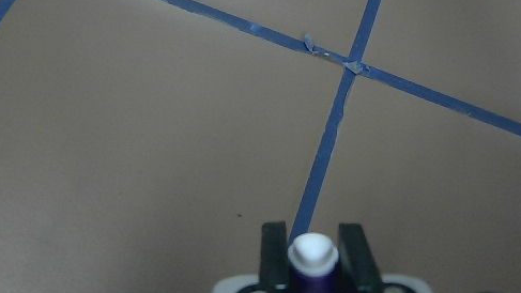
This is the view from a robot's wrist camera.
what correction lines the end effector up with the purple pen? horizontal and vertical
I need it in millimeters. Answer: left: 1, up: 8
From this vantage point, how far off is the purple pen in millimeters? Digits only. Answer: 143
